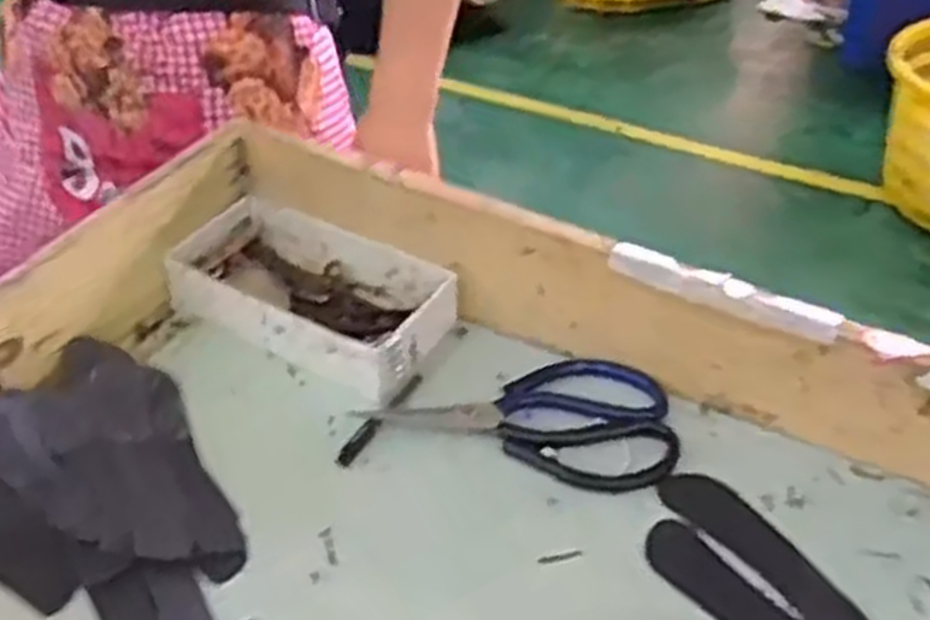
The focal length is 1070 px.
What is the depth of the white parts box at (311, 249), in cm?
74.5
